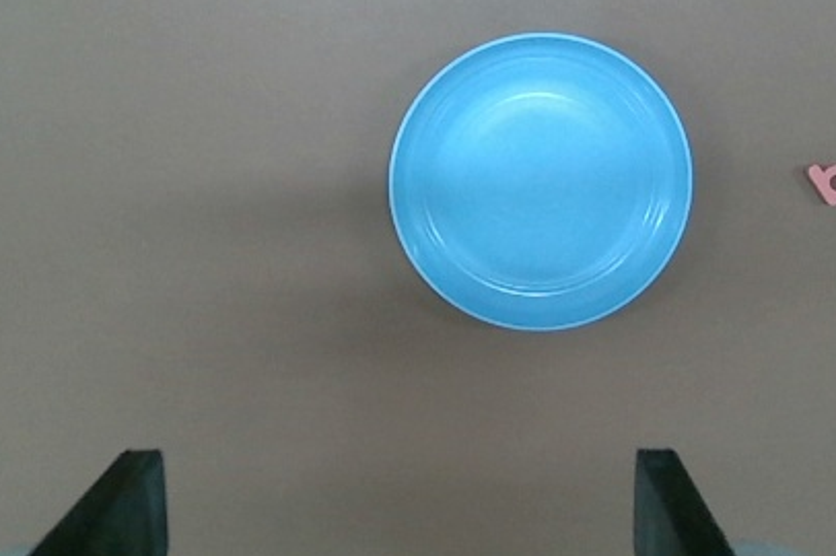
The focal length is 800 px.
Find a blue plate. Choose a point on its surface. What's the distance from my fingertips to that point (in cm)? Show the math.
Where the fingertips would meet: pixel (403, 467), depth ≈ 16.4 cm
Blue plate: pixel (540, 176), depth ≈ 54.0 cm
Ahead = object depth − fingertip depth = 54.0 − 16.4 = 37.6 cm
Right of the fingertips ≈ 6.9 cm
Down from the fingertips ≈ -5.5 cm
Distance = √(ahead² + right² + down²) = √(37.6² + 6.9² + (-5.5)²) = 38.6 cm
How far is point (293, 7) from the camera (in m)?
0.53
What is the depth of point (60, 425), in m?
0.58
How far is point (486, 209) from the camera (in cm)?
54.3
